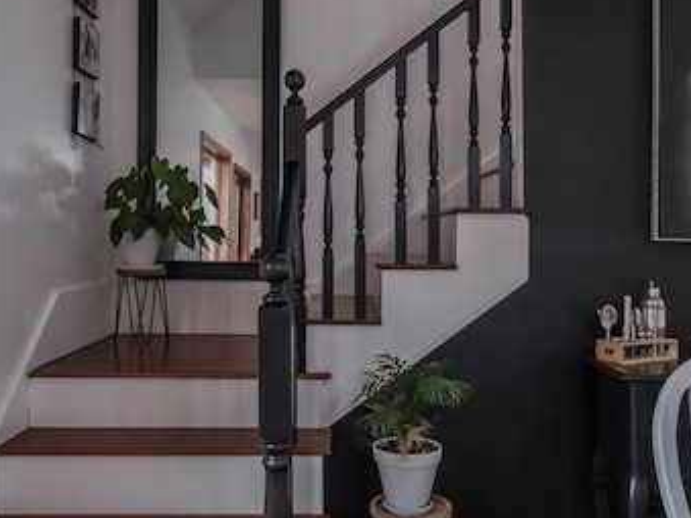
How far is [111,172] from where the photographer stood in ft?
11.3

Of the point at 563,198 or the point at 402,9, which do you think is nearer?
the point at 563,198

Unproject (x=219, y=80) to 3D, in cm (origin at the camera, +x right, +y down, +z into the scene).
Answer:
(-65, -92, 357)

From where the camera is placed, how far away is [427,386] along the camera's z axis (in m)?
2.38

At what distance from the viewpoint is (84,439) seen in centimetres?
235

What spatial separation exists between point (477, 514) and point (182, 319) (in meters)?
1.69

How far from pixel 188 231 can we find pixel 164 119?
0.87 m

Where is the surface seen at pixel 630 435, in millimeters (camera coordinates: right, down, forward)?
(972, 601, 2469)

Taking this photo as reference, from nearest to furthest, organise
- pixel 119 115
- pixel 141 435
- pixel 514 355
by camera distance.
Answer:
pixel 141 435 → pixel 514 355 → pixel 119 115

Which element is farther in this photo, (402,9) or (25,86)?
(402,9)

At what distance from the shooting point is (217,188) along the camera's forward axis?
356cm

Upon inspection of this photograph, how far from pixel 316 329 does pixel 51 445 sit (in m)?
0.99

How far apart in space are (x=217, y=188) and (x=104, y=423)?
1435 millimetres

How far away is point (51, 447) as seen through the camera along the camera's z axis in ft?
7.35

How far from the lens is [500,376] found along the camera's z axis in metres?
2.87

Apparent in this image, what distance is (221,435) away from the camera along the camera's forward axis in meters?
2.44

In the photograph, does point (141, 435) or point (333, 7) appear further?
point (333, 7)

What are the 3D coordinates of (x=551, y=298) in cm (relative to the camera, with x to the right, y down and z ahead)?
(83, 16, 290)

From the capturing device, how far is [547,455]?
2900mm

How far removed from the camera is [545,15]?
2.96 m

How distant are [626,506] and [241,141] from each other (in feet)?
7.71

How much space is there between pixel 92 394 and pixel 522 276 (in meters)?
1.69

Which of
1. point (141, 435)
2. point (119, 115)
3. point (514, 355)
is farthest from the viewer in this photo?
point (119, 115)
